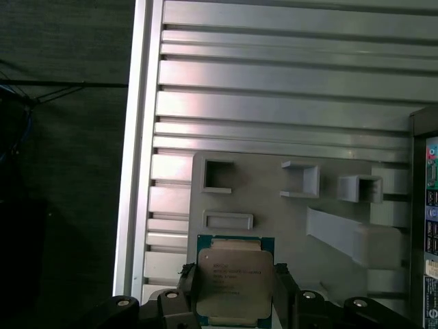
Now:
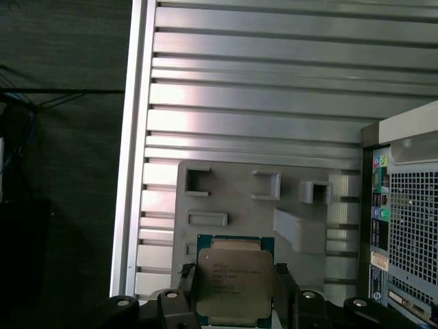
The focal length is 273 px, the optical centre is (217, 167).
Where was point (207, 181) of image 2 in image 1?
[228, 176]
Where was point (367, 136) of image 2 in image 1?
[421, 122]
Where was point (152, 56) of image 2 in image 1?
[162, 29]
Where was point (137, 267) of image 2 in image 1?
[144, 278]
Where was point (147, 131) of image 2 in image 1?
[156, 117]
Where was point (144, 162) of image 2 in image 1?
[153, 153]
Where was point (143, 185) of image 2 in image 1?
[151, 180]
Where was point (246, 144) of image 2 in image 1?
[273, 132]
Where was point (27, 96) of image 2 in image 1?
[22, 90]
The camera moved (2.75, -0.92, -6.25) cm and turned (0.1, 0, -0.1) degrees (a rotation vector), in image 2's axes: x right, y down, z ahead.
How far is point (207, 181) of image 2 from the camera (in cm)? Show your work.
Match in image 1: (228, 176)
Lens distortion: small
Corrected for the turn = (228, 176) rotated by (-0.1, 0, 0.1) degrees = (228, 176)
Shift in x = 228 − 207 = 21 px
Pixels from centre = 228 − 217 = 11 px
Depth = (focal length × move right − pixels from centre × move ahead) / shift = (273 × 2.75 − 11 × (-6.25)) / 21 = (750.75 − (-68.75)) / 21 = 819.5 / 21 = 39.0 cm
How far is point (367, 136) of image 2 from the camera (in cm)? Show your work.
Match in image 1: (421, 122)
Lens distortion: small
Corrected for the turn = (421, 122) rotated by (-0.1, 0, 0.1) degrees = (421, 123)
Shift in x = 421 − 367 = 54 px
Pixels from centre = 421 − 217 = 204 px
Depth = (focal length × move right − pixels from centre × move ahead) / shift = (273 × 2.75 − 204 × (-6.25)) / 54 = (750.75 − (-1275)) / 54 = 2025.75 / 54 = 37.5 cm
